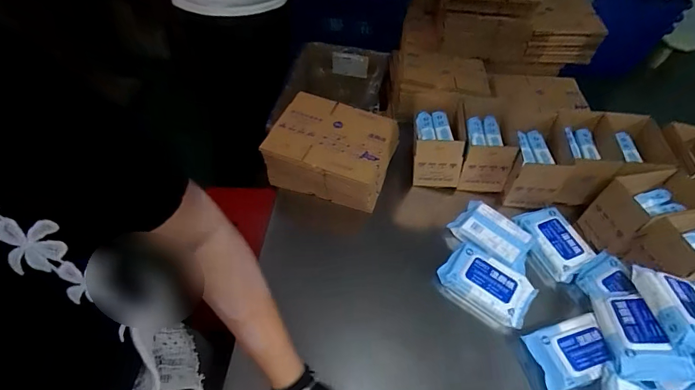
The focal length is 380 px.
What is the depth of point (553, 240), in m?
0.796
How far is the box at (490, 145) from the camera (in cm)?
87.1
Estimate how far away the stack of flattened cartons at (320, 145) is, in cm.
88.5
